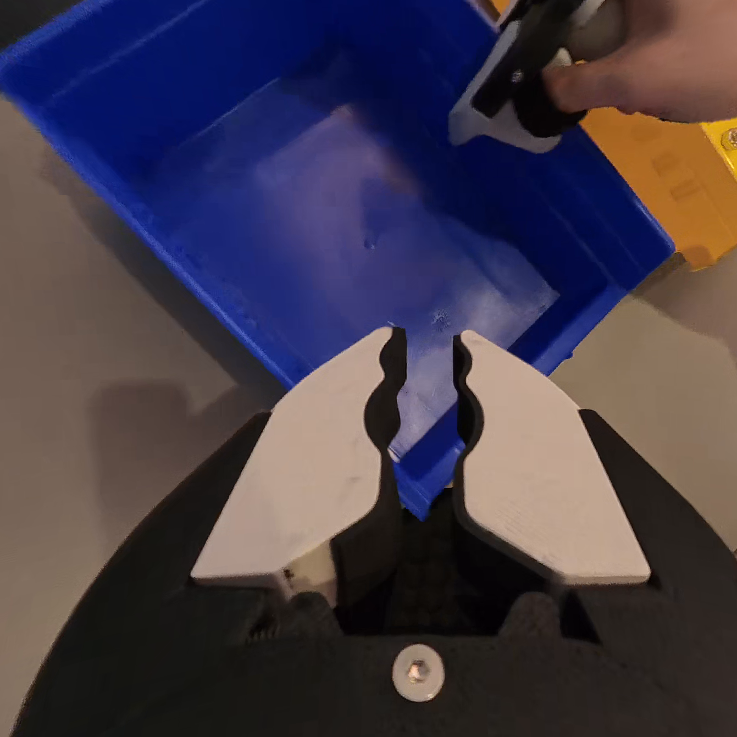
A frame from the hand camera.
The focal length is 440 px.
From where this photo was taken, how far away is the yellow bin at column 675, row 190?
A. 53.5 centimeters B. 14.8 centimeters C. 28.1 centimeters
C
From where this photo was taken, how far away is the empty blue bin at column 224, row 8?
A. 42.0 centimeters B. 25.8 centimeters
B
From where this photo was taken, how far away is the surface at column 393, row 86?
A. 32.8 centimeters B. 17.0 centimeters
A
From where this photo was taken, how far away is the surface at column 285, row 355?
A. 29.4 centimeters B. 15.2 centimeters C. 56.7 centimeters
A
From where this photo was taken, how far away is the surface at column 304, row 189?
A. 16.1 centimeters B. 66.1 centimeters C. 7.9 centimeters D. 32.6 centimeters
D
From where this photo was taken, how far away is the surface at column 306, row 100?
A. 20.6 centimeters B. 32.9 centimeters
B
